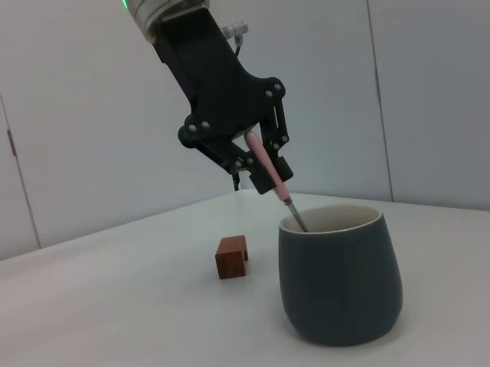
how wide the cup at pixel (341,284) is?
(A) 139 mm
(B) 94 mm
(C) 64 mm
B
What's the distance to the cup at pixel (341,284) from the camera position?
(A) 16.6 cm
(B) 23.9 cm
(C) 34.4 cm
C
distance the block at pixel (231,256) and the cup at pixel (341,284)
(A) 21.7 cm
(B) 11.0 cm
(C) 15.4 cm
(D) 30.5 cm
A
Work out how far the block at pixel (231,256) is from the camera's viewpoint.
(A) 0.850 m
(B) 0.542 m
B
